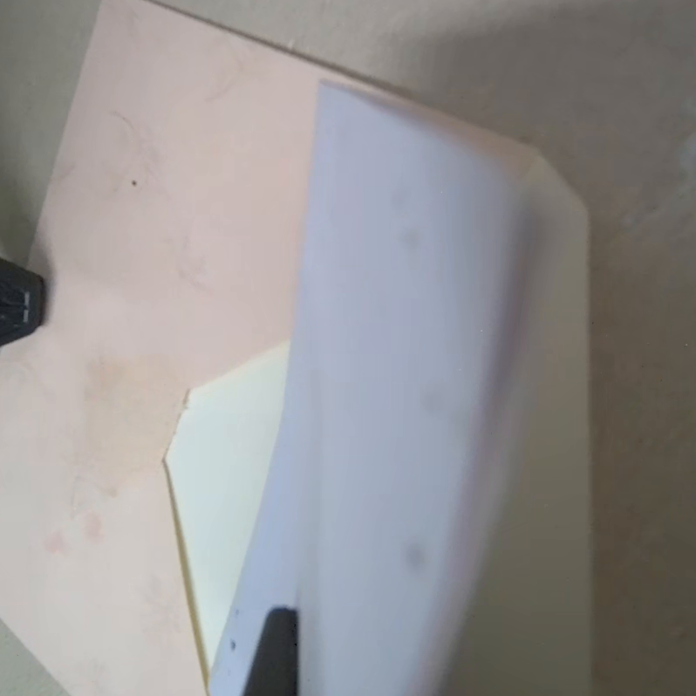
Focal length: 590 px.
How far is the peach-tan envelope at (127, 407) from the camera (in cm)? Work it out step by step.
Actual size ≈ 16.3 cm
Edge pixels: (68, 691), (208, 25)
Size in the image = √((208 − 68)² + (691 − 25)²) = 681 px
Depth = focal length × actual size ÷ size in the image = 590 × 16.3 ÷ 681 = 14.1 cm
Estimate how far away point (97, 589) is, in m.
0.152
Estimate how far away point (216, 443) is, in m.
0.134
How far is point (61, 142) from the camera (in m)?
0.154
